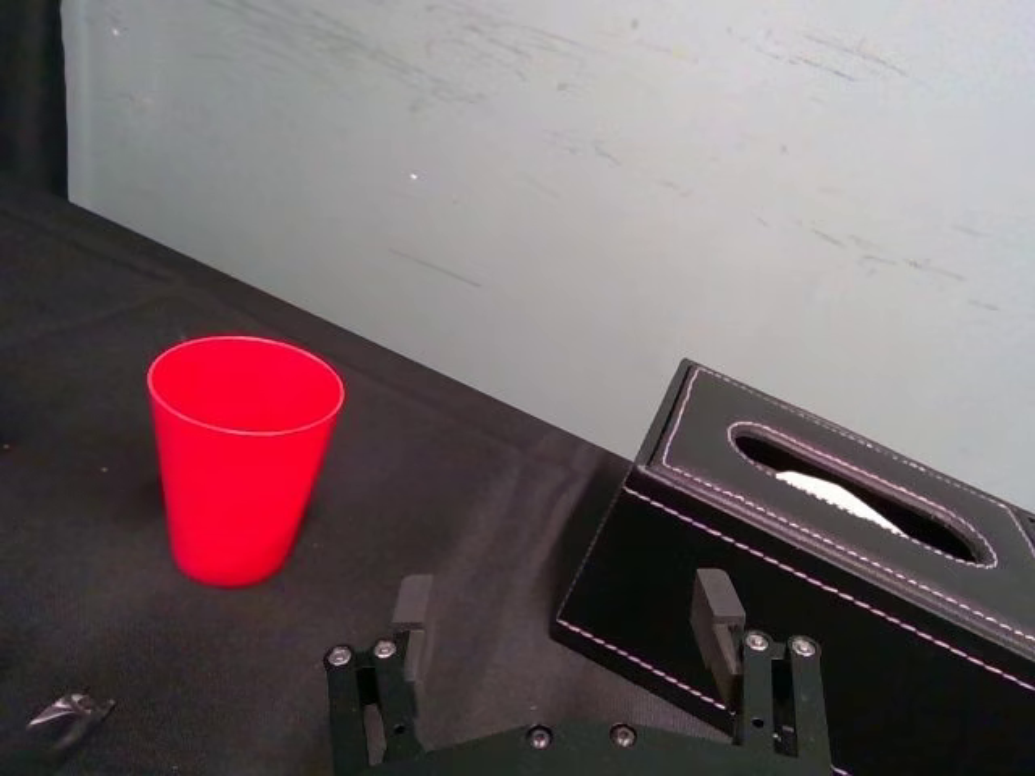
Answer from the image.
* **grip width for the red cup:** 5.7 cm
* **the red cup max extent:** 9.4 cm
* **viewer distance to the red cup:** 20.3 cm
